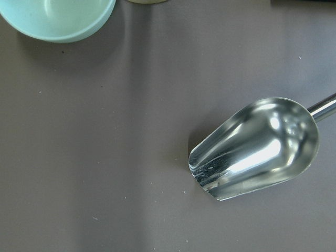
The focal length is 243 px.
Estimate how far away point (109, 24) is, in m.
0.31
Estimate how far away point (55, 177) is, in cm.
30.8
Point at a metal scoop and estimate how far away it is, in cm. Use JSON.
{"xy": [257, 147], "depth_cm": 28.4}
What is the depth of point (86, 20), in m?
0.30
